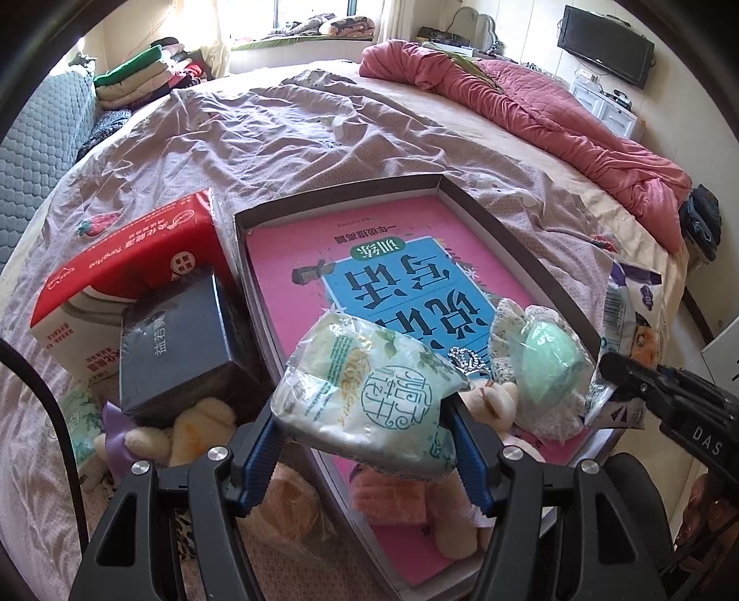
What's the spatial distance between the spot at column 586, row 282 and the spot at column 487, row 299, in cm? -> 15.5 centimetres
What's the depth to the spot at column 586, row 282, in cm? -> 25.1 centimetres
What's the distance between the spot at column 241, row 381 and the spot at column 164, row 435, in cm? -> 5.4 centimetres
Distance between the spot at column 377, row 95 and the spot at column 319, row 254 please
I need it in cm. -> 51.9 centimetres
